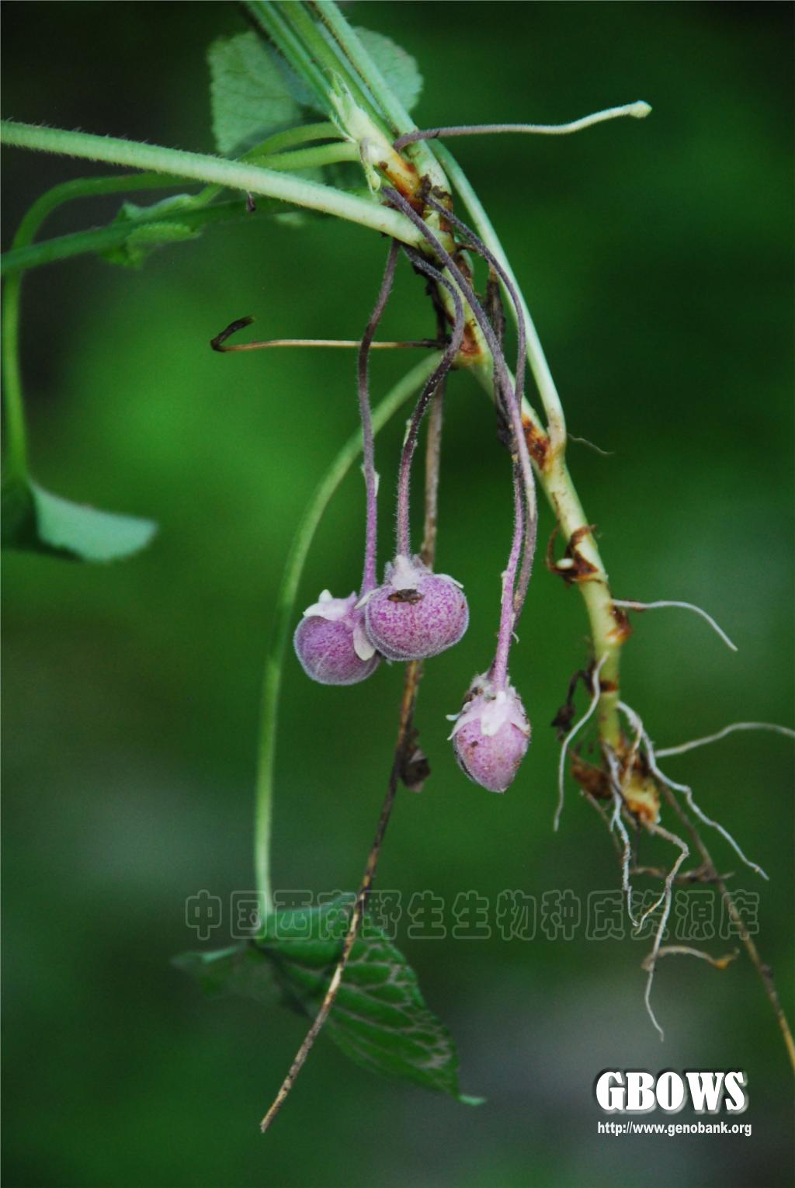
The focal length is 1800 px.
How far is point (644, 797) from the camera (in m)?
0.15
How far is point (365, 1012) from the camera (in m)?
0.15
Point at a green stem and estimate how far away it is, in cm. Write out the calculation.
Position in the image: (288, 616)
Endpoints: (269, 911), (435, 351)
Span in pixels = √((435 − 269)² + (911 − 351)²) = 584 px
True span ≈ 4.9 cm
Depth = focal length × true span ÷ span in pixels = 1800 × 4.9 ÷ 584 = 15.1 cm
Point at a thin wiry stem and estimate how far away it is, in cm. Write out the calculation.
Position in the image: (369, 421)
Endpoints: (364, 592), (392, 240)
Span in pixels = √((392 − 364)² + (592 − 240)²) = 353 px
True span ≈ 2.5 cm
Depth = focal length × true span ÷ span in pixels = 1800 × 2.5 ÷ 353 = 12.7 cm
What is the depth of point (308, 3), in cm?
13.2
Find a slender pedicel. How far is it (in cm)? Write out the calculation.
Position in the image: (344, 618)
Endpoints: (333, 682), (394, 240)
Span in pixels = √((394 − 333)² + (682 − 240)²) = 446 px
True span ≈ 3.3 cm
Depth = focal length × true span ÷ span in pixels = 1800 × 3.3 ÷ 446 = 13.3 cm
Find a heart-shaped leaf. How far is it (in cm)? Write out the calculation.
Position in the image: (360, 1001)
Endpoints: (187, 953), (477, 1100)
Span in pixels = √((477 − 187)² + (1100 − 953)²) = 325 px
True span ≈ 2.8 cm
Depth = focal length × true span ÷ span in pixels = 1800 × 2.8 ÷ 325 = 15.5 cm
